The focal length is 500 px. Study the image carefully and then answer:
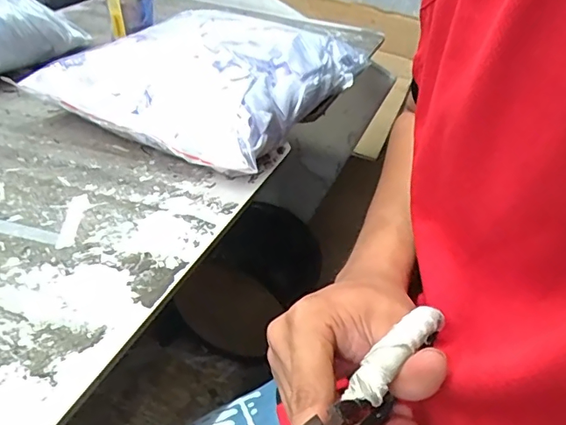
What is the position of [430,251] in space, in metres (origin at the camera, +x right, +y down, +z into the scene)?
(0.096, 0.026, 0.327)

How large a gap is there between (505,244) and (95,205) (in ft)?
1.101

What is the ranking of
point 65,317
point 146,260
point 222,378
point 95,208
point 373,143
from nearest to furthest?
point 65,317
point 146,260
point 95,208
point 373,143
point 222,378

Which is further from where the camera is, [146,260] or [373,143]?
[373,143]

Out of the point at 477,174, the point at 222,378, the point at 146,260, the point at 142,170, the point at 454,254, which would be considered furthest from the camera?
the point at 222,378

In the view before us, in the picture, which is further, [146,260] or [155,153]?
[155,153]

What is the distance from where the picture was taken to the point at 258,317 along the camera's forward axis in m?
1.219

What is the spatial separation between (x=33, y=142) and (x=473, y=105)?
44.9 centimetres

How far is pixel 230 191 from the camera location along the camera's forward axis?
0.475 m

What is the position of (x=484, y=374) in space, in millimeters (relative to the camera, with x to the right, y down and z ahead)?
(102, 82, 256)

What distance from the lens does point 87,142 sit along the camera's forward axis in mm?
523

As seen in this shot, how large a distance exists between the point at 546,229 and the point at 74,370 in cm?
27.9

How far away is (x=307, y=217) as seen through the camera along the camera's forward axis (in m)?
1.207

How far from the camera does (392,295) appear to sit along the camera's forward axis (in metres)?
0.273

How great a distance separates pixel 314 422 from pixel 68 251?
0.278m

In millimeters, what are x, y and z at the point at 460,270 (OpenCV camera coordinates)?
(108, 35, 307)

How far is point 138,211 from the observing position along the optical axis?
0.440 meters

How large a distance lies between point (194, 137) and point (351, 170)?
78.7 cm

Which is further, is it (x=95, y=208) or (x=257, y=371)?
(x=257, y=371)

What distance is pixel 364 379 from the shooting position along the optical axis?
0.682 feet

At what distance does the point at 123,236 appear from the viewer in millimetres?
412

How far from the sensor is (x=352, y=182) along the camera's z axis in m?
1.244
